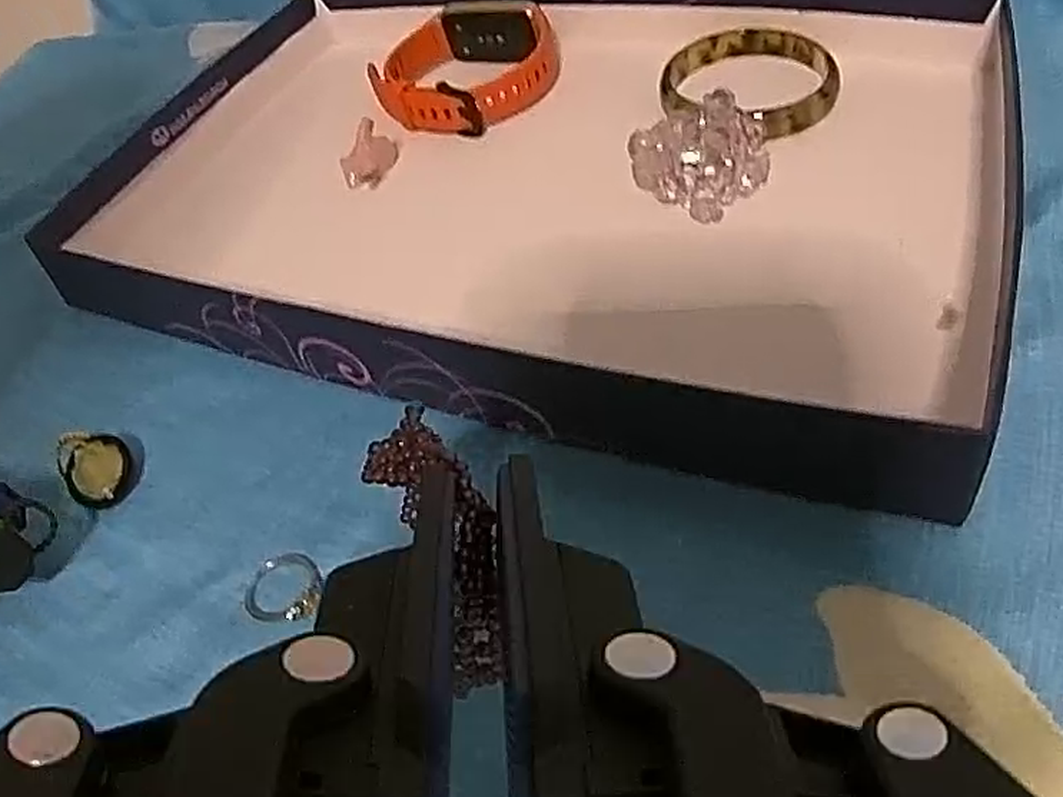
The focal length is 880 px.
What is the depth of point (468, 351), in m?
0.189
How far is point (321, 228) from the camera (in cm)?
29.1
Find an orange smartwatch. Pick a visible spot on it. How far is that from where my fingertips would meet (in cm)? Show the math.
Where the fingertips would meet: at (475, 514), depth ≈ 12.9 cm
Orange smartwatch: at (465, 35), depth ≈ 34.0 cm
Ahead = object depth − fingertip depth = 34.0 − 12.9 = 21.1 cm
Right of the fingertips ≈ -0.2 cm
Down from the fingertips ≈ -13.1 cm
Total distance = √(ahead² + right² + down²) = √(21.1² + (-0.2)² + (-13.1)²) = 24.8 cm
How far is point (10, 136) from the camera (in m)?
0.444
